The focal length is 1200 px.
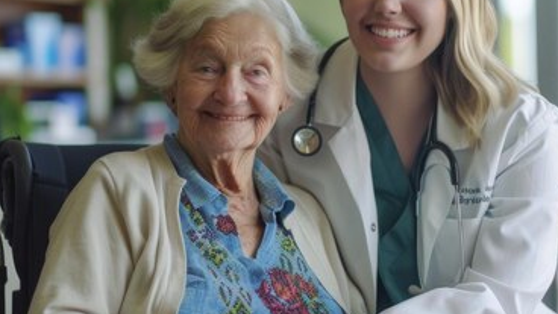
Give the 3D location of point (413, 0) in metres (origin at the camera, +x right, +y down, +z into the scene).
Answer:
(0.24, -0.28, 2.11)

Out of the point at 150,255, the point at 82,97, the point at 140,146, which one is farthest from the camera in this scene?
the point at 82,97

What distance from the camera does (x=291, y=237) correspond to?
6.95ft

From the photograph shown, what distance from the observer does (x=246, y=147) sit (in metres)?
2.06

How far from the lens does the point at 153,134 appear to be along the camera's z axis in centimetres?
690

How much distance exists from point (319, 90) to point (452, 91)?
26cm

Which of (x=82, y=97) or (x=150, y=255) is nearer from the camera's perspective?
(x=150, y=255)

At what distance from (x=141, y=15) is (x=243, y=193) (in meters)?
5.09

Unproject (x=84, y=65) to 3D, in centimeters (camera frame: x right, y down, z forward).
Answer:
(-111, -52, 683)

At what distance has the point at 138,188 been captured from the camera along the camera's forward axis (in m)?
1.96

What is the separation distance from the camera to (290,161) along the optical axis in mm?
2289

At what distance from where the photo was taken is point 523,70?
19.6 ft

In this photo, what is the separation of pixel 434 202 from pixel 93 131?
485 centimetres

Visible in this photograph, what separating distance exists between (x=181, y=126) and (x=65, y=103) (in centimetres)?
480

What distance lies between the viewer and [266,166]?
89.9 inches

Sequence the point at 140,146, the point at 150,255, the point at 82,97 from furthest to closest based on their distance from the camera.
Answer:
the point at 82,97 > the point at 140,146 > the point at 150,255

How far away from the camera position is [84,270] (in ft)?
6.12

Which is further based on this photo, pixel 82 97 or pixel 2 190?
pixel 82 97

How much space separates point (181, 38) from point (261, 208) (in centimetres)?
33

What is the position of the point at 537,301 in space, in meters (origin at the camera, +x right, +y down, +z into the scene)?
(0.45, 0.25, 2.08)

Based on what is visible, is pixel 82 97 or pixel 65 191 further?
pixel 82 97

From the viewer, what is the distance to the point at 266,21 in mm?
2074

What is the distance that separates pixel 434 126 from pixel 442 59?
138mm
